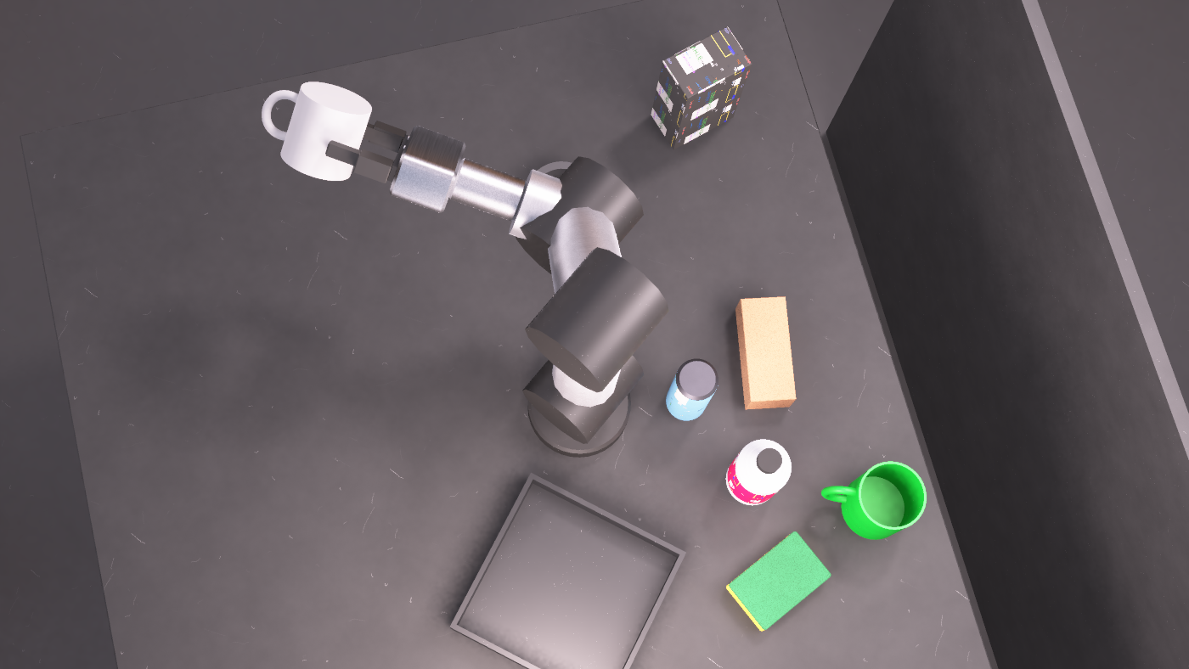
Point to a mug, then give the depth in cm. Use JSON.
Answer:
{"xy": [319, 127], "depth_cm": 161.6}

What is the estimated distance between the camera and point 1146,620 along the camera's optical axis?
6.598 feet

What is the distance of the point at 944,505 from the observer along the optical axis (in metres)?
2.730

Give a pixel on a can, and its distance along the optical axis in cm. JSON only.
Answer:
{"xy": [691, 389], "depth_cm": 184.1}

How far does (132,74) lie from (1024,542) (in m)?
1.835

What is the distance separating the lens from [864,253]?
112.06 inches

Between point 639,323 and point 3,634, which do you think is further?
point 3,634

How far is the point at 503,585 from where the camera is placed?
1.899 m

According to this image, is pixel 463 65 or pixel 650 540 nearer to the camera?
pixel 650 540

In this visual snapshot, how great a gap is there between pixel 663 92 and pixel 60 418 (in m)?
1.355

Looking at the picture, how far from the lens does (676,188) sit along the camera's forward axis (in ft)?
6.727

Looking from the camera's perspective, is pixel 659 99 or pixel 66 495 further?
pixel 66 495

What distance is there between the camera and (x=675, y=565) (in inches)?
74.11

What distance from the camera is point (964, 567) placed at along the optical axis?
2703mm

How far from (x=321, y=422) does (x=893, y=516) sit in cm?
75.1

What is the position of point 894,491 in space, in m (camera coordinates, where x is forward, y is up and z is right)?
(1.954, -0.205, 0.391)

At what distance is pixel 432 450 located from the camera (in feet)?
6.369

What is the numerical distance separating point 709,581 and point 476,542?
11.91 inches

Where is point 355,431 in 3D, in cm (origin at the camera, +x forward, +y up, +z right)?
(194.2, -12.6, -31.0)
